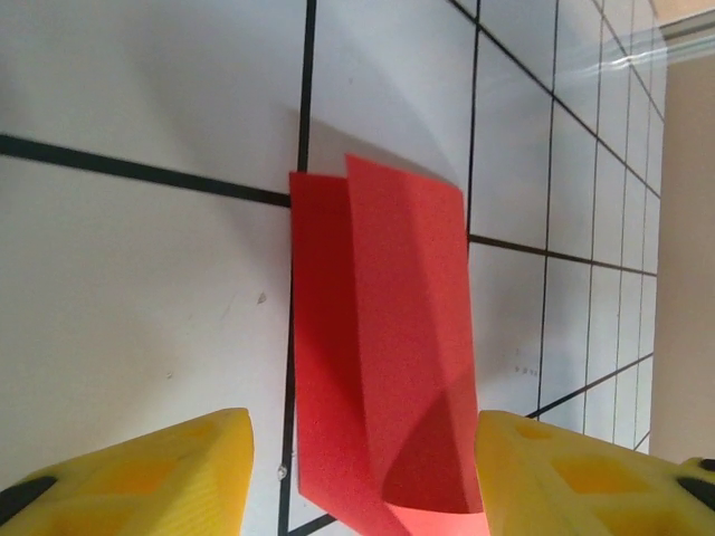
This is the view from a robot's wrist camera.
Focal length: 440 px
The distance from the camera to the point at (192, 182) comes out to 10.6 cm.
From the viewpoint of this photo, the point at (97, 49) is 9.0 cm away.
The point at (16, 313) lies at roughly 8.2 cm from the camera.
